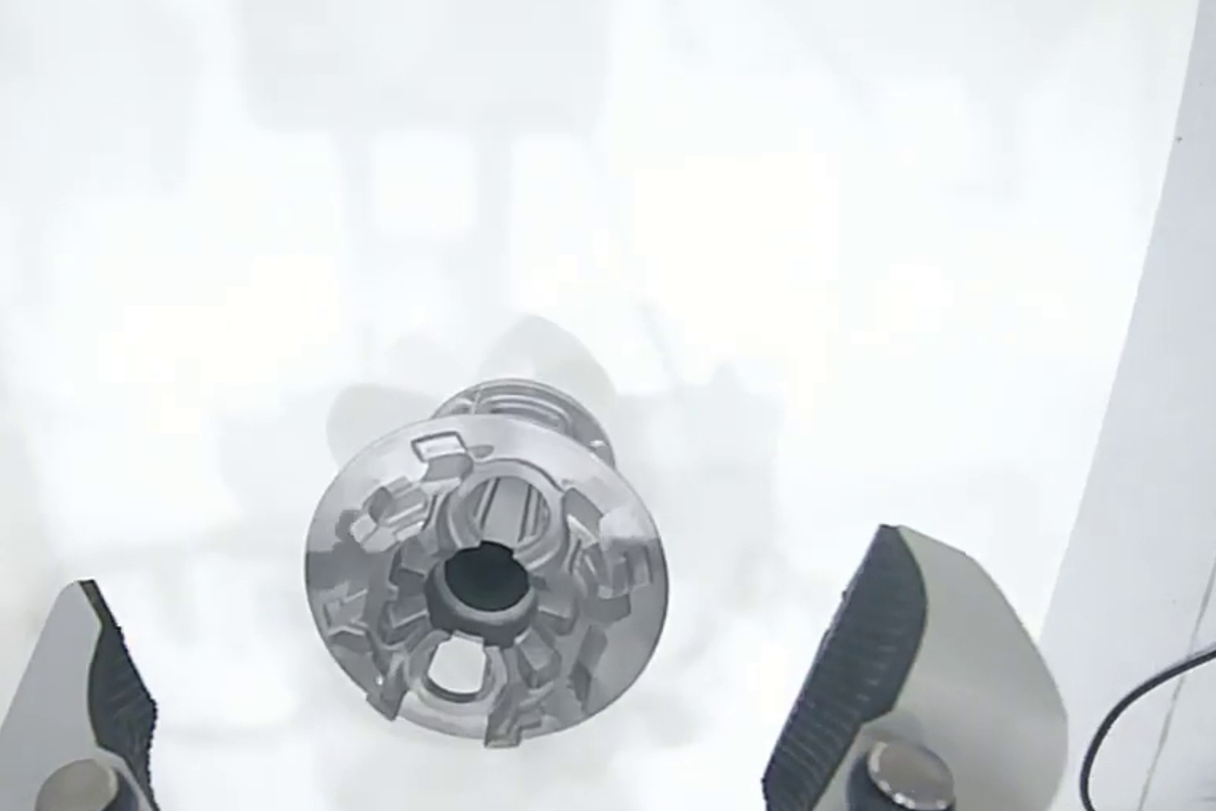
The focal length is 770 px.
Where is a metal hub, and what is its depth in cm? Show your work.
Pixel: (486, 571)
Opposite edges: (340, 663), (632, 490)
Span in the image = √((632 - 340)² + (663 - 490)²) = 339 px
Actual span ≈ 5.2 cm
Depth = focal length × actual span / span in the image = 770 × 5.2 / 339 = 11.8 cm
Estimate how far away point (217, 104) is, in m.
0.145
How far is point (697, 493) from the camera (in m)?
0.168
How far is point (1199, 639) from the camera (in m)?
0.759
